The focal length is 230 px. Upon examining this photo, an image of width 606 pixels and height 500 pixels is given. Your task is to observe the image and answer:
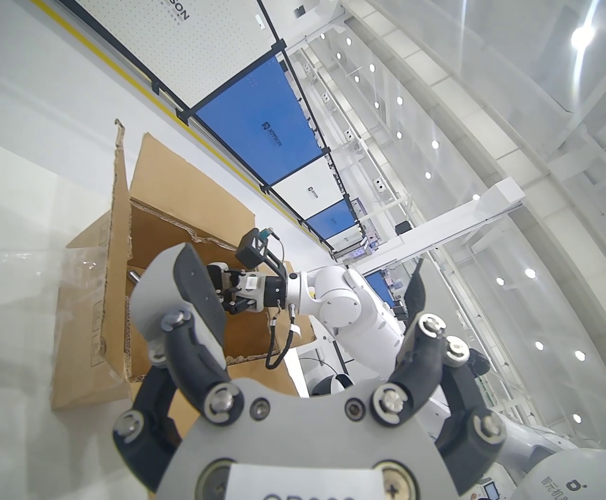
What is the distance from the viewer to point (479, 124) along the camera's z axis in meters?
6.596

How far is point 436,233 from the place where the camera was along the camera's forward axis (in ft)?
22.785

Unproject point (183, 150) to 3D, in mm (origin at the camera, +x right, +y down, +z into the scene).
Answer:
(-1070, -856, 1889)

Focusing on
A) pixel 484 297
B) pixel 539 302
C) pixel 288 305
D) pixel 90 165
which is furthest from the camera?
pixel 484 297

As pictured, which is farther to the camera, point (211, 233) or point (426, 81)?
point (426, 81)

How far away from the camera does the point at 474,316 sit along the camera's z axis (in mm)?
7639

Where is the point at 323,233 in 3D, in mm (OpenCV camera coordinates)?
(364, -399, 5465)

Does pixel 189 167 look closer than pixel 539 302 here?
Yes

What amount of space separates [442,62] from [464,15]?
59.09 inches

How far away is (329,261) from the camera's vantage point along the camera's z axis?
5928 millimetres

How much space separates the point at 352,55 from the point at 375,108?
2.343 m

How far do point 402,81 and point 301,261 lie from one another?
844.1 cm

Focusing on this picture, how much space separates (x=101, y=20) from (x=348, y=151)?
303.46 inches

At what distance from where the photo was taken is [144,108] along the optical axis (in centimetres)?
162.6

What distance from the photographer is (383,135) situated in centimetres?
866.2

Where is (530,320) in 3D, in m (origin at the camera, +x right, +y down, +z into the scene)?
(7.169, 2.280, 6.839)

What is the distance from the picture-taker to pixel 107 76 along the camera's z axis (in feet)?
4.536

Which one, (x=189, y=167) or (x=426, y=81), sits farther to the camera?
(x=426, y=81)

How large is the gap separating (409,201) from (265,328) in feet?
28.660

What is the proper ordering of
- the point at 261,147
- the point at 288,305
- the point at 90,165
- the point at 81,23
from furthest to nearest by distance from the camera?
the point at 261,147 → the point at 81,23 → the point at 90,165 → the point at 288,305

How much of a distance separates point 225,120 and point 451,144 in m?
7.970

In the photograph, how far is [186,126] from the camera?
2097mm

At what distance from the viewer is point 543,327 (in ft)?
21.079
